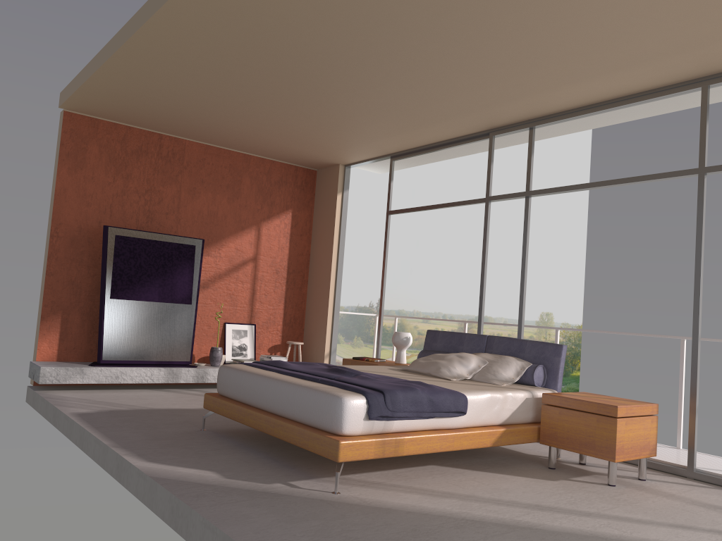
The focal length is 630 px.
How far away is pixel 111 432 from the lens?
16.0 feet

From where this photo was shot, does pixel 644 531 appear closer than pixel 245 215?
Yes

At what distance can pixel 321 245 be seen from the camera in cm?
899

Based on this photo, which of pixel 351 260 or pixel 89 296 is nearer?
pixel 89 296

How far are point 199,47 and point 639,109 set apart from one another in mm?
4002

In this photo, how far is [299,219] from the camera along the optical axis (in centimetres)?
909

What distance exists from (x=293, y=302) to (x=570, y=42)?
552cm

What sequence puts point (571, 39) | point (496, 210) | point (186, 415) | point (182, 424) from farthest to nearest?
1. point (496, 210)
2. point (186, 415)
3. point (182, 424)
4. point (571, 39)

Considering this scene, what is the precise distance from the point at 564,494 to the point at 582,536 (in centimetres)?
83

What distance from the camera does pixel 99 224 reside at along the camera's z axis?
741 centimetres

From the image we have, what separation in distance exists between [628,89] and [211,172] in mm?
5178

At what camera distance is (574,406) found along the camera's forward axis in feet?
15.1

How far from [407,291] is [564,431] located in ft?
68.7

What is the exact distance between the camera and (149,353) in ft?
23.8

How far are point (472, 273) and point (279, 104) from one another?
783 inches

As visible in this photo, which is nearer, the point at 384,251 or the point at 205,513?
the point at 205,513

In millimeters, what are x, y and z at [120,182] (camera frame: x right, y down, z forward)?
(-2911, -1070, 7560)

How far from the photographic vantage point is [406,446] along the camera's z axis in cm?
402

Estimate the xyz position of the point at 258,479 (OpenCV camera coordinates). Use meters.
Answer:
(-0.63, 1.29, 3.87)

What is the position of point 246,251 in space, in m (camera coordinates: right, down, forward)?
(-1.57, -0.26, 8.57)

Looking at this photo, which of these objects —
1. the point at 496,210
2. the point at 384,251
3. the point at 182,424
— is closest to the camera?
the point at 182,424

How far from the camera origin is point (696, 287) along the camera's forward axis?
4.88 meters

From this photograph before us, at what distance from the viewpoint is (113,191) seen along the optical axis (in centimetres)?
751
